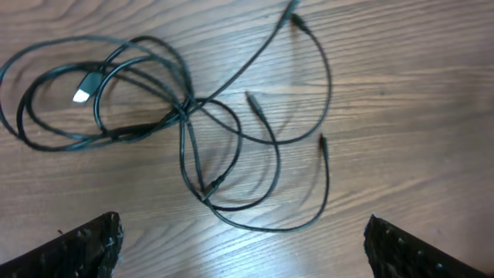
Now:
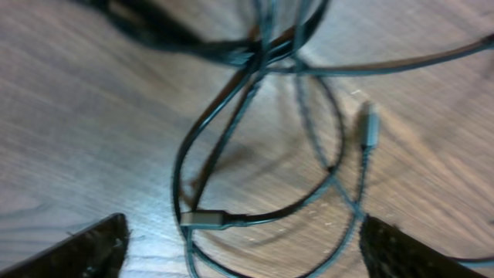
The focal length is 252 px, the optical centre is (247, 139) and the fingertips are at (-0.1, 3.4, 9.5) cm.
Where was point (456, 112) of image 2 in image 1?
[298, 60]
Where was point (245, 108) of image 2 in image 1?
[193, 134]
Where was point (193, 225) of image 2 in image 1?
[206, 197]
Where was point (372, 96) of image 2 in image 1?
[247, 86]
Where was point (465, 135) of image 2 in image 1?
[313, 65]
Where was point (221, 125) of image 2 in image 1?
[190, 147]
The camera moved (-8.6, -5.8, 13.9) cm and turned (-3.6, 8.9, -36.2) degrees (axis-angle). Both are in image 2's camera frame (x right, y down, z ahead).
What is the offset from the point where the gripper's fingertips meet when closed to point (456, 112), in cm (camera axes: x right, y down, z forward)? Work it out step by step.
Same point in image 1: (298, 60)
Lens distortion: small
With the camera's turn undone = (298, 60) rotated by (3.6, -8.9, 36.2) degrees = (302, 79)
Disparity in x = 302 − 456 = -154 px
Pixels from centre = 302 − 247 = 55 px
Depth = (focal length × move right − pixels from centre × move ahead) / disparity = (252 × (-8.6) − 55 × 13.9) / (-154) = (-2167.2 − 764.5) / (-154) = -2931.7 / (-154) = 19.0 cm
Right of the camera ≈ 16.0 cm
Down from the camera ≈ -2.1 cm
From the fingertips = (right, down, depth) − fingertips = (16.0, -2.1, 19.0) − (-0.1, 3.4, 9.5) = (16.1, -5.5, 9.5) cm
Would the fingertips close on that exact spot? no
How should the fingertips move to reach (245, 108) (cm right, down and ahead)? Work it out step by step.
Same point in image 1: (193, 134)
Lens distortion: small
With the camera's turn undone = (193, 134) rotated by (3.6, -8.9, 36.2) degrees = (172, 74)
Disparity in x = 172 − 245 = -73 px
Pixels from centre = 172 − 247 = -75 px
Depth = (focal length × move right − pixels from centre × move ahead) / disparity = (252 × (-8.6) − (-75) × 13.9) / (-73) = (-2167.2 − (-1042.5)) / (-73) = -1124.7 / (-73) = 15.4 cm
Right of the camera = (x − centre x) × depth / focal length = (245 − 247) × 15.4 / 252 = -0.1 cm
Down from the camera = (y − centre y) × depth / focal length = (108 − 139) × 15.4 / 252 = -1.9 cm
From the fingertips = (right, down, depth) − fingertips = (-0.1, -1.9, 15.4) − (-0.1, 3.4, 9.5) = (0.0, -5.3, 5.9) cm
Would the fingertips close on that exact spot? no
